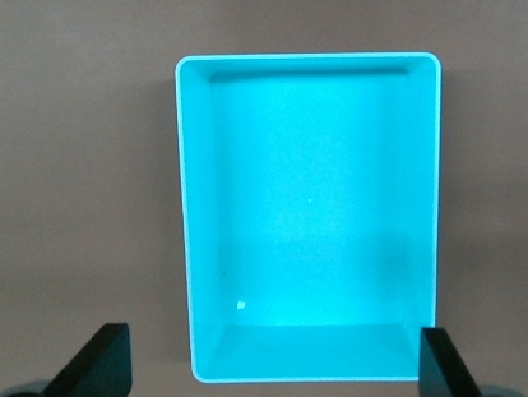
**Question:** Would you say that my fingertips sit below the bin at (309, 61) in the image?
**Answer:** yes

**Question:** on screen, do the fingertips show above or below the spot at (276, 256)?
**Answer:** below

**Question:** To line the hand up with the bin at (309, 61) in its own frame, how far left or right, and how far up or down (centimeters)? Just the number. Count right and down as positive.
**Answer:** 1.1, -11.4

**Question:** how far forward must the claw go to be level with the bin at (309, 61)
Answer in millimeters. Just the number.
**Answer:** 321

